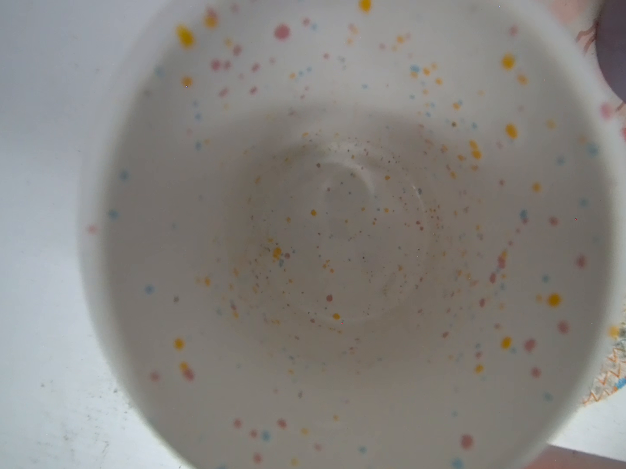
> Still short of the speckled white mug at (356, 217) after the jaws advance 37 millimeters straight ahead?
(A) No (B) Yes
B
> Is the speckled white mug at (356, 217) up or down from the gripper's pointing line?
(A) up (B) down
A
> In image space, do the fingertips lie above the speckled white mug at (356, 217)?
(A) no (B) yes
A
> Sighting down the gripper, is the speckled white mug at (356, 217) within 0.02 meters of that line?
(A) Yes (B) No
B
